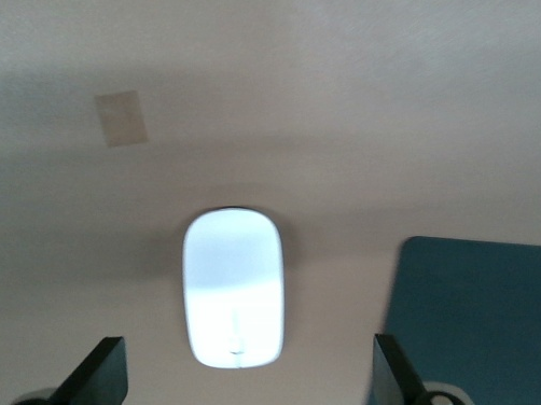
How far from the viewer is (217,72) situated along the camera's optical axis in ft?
0.755

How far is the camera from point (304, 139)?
246 millimetres

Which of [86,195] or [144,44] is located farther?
[86,195]

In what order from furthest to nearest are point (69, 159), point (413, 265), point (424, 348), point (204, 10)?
point (424, 348) → point (413, 265) → point (69, 159) → point (204, 10)

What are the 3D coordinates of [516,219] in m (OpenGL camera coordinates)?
(0.162, -0.011, -0.271)

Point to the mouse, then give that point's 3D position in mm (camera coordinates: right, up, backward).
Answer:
[233, 285], at (-23, -52, -262)

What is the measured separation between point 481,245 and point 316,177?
0.401ft

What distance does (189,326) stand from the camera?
266mm

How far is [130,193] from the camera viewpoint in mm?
250

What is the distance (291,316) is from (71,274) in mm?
144

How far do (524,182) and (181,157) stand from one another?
21.6 cm

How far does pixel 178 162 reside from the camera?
0.246 meters

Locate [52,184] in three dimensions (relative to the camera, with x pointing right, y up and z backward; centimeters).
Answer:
(-12.8, 1.0, -24.5)

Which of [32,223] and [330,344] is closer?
[32,223]

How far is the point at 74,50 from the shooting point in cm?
22.2

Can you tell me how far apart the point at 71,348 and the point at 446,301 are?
255mm

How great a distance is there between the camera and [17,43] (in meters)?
0.219

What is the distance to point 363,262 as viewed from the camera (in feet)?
0.902
